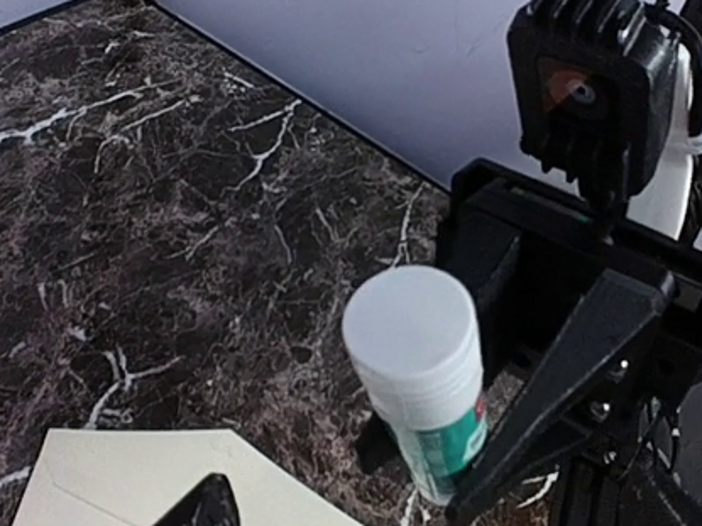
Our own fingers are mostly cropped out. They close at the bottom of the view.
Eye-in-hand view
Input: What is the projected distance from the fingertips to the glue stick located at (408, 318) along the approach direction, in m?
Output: 0.020m
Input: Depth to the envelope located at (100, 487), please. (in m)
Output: 0.283m
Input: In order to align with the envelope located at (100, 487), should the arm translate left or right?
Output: left
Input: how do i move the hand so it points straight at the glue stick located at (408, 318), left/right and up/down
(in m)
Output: left: 0.004m, then up: 0.027m
